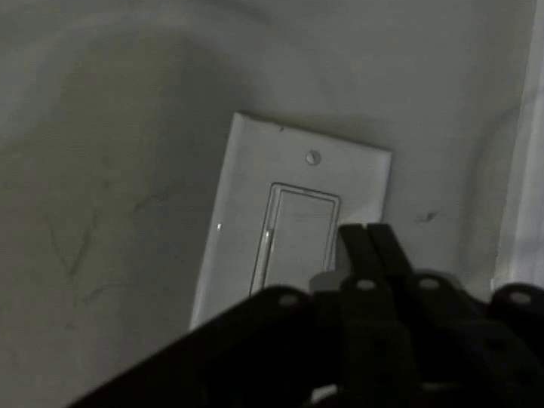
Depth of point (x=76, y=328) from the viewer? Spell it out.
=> twenty-three centimetres
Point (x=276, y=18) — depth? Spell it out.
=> twenty-six centimetres
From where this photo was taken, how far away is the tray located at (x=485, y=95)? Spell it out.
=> can't see any tray
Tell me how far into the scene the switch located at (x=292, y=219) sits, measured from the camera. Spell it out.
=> twenty-five centimetres
